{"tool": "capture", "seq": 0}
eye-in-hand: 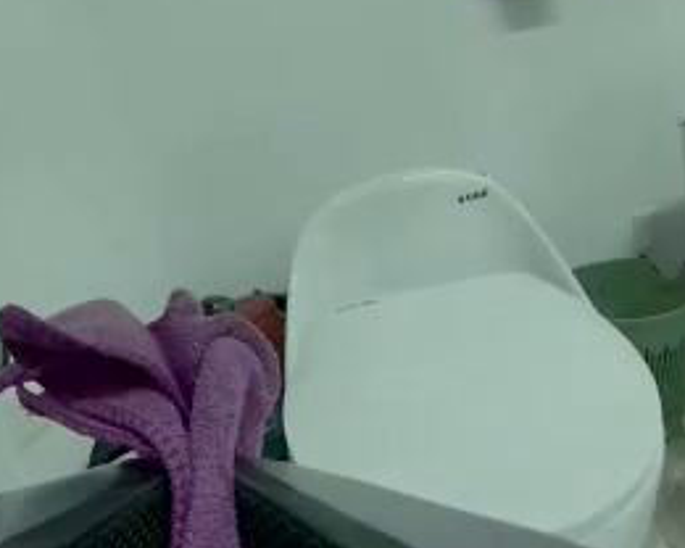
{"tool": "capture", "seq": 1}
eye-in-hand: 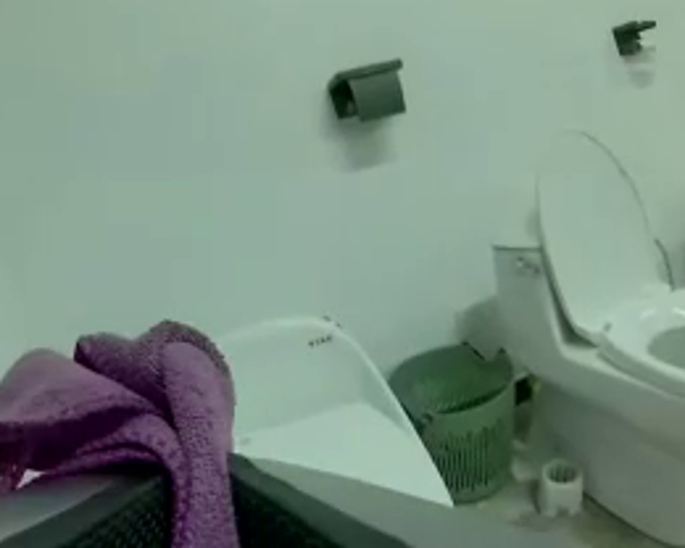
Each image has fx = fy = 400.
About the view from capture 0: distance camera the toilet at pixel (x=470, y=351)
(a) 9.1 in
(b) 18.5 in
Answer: (b) 18.5 in
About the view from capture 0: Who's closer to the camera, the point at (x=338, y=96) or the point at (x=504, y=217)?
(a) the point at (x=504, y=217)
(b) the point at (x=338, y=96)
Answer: (a) the point at (x=504, y=217)
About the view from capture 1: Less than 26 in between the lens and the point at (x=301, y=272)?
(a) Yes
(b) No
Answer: (b) No
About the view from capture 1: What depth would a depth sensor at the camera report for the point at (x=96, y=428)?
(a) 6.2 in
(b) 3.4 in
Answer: (b) 3.4 in
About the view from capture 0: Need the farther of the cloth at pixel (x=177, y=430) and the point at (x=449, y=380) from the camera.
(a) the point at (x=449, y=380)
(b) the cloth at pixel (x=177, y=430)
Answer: (a) the point at (x=449, y=380)
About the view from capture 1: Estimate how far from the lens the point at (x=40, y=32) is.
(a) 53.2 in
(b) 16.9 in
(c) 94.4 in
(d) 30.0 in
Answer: (d) 30.0 in
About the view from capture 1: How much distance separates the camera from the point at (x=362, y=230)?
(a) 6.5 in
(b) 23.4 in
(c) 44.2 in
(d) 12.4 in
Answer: (c) 44.2 in
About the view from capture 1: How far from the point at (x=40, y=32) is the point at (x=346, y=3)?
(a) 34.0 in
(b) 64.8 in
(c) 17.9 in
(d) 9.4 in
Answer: (a) 34.0 in
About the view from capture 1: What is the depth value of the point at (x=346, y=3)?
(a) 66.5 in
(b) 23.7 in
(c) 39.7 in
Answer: (c) 39.7 in
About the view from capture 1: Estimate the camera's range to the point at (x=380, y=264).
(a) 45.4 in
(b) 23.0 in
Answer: (a) 45.4 in
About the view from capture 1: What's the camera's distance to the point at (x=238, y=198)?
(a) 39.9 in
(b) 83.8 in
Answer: (a) 39.9 in
